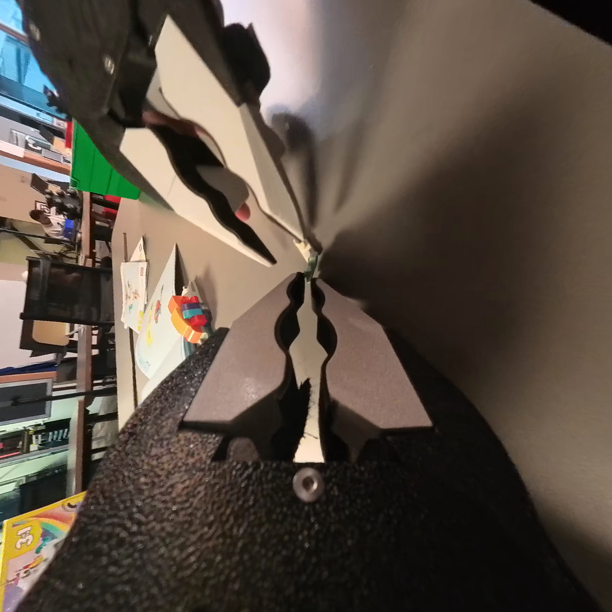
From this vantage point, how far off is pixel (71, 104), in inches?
Roughly 5.2 in.
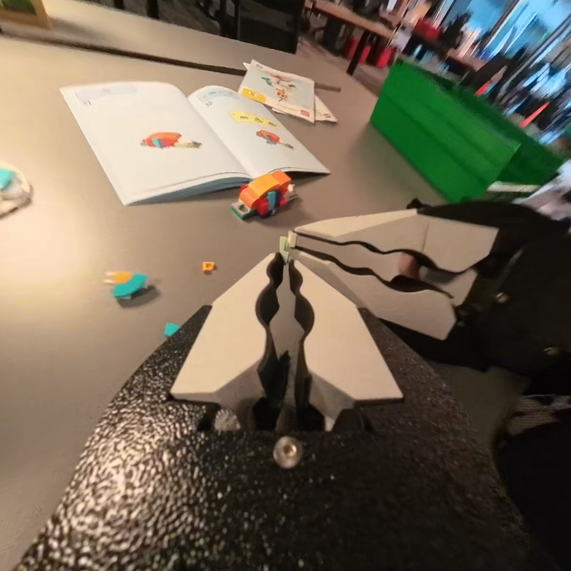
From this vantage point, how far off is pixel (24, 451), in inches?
Roughly 4.0 in.
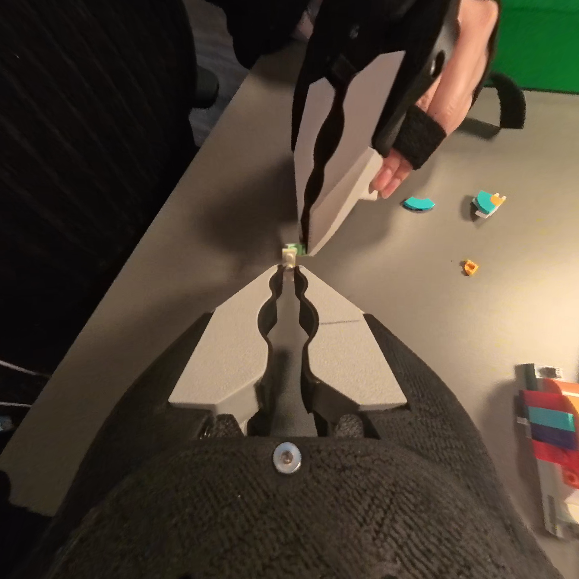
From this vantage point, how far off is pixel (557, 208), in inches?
Roughly 7.1 in.
